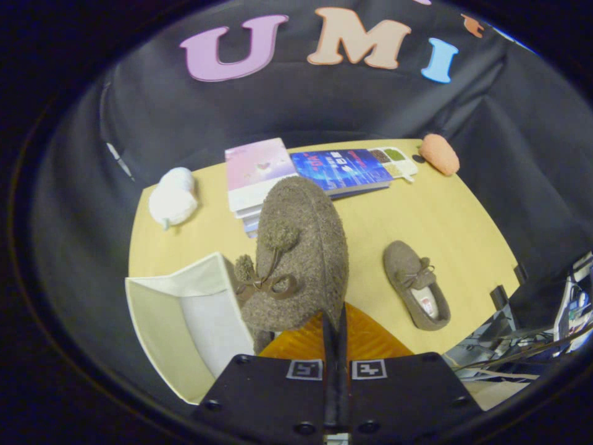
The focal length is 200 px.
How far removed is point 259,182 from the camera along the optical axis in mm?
437

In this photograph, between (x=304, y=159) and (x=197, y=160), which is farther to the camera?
(x=197, y=160)

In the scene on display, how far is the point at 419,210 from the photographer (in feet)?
1.573

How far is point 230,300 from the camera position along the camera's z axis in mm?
359

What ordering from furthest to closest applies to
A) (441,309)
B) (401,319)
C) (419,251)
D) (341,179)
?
(341,179) > (419,251) > (401,319) > (441,309)

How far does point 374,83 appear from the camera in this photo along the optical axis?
536mm

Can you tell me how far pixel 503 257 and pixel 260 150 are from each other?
2.656 ft

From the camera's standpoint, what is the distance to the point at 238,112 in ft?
1.925

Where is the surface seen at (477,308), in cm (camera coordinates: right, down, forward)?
(41.9, 23.9, 29.5)

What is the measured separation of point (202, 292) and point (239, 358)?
32.3 centimetres

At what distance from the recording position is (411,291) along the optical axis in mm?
307

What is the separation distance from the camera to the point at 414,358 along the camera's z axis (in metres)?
0.052

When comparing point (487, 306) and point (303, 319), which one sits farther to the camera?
point (487, 306)

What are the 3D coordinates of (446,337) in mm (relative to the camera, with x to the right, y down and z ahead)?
(303, 287, 273)

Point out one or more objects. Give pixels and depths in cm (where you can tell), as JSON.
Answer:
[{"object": "tabletop", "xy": [432, 216], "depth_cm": 46.2}, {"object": "orange plush toy", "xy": [439, 154], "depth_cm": 53.6}, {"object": "white plush toy", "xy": [172, 198], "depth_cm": 43.4}, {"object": "small paint palette", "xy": [398, 161], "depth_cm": 59.9}, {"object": "orange ribbed mat", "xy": [364, 340], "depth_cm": 8.1}, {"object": "fuzzy brown slipper", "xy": [299, 253]}]

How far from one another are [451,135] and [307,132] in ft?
2.592

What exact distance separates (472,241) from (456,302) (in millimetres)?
221

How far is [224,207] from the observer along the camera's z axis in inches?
20.48
